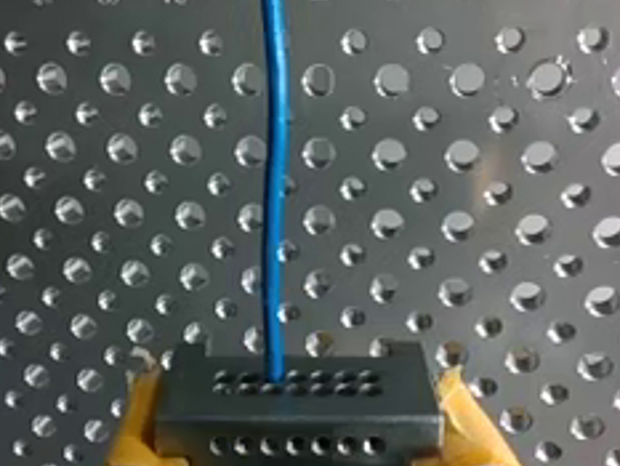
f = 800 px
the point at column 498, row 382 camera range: 24.0 centimeters
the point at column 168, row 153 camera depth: 23.8 centimeters
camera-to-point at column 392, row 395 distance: 11.7 centimeters
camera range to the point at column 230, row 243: 24.4 centimeters
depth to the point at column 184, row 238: 24.6 centimeters
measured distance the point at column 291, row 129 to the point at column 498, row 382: 9.7 centimeters
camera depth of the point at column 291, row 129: 22.9 centimeters
